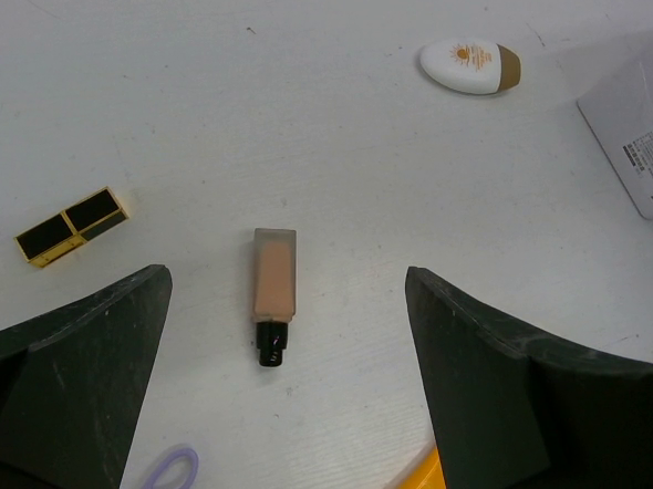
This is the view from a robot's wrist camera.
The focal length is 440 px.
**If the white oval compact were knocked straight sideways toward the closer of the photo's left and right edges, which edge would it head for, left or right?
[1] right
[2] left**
1

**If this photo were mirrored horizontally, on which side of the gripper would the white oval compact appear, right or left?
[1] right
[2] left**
2

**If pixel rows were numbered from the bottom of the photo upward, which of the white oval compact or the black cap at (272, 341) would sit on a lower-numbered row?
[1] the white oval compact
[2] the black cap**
2

